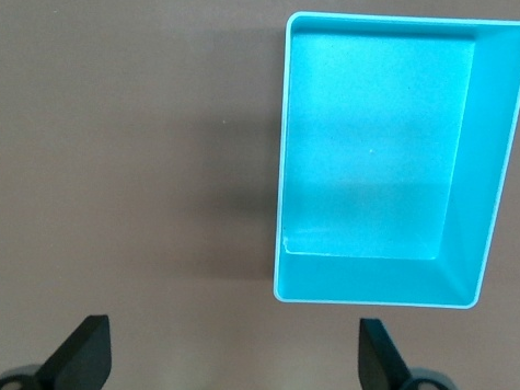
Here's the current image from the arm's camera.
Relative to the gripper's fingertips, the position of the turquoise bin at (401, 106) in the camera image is higher.
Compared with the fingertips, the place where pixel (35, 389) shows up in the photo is lower.
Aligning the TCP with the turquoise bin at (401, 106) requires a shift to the right.
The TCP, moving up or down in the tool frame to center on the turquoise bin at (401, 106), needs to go 4.0 inches up.
